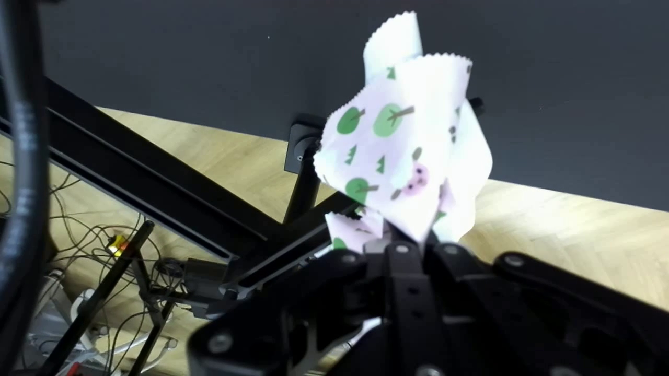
<question>What depth does the camera see the point at (337, 84) at? Give it in millimetres. No need to be exact.</question>
<answer>427 millimetres.</answer>
<question>Is the point at (542, 20) further back in the scene than the cloth seen at (387, 152)?</question>
<answer>Yes.</answer>
<question>Which is farther from the spot the photo was taken from, the point at (621, 156) or the point at (244, 304)?</question>
<answer>The point at (621, 156).</answer>
<question>Can you tell how far the point at (57, 291) is from the camera? Give it in millimetres. No need to be exact.</question>
<answer>2172 millimetres.</answer>
<question>I want to know how far the point at (178, 229) is from the camera. Give it in millimetres. No need to be exact.</question>
<answer>333 millimetres.</answer>
<question>How far off is the point at (322, 262) from whoever took this picture? Give it in millimetres. No need to be exact.</question>
<answer>118 millimetres.</answer>
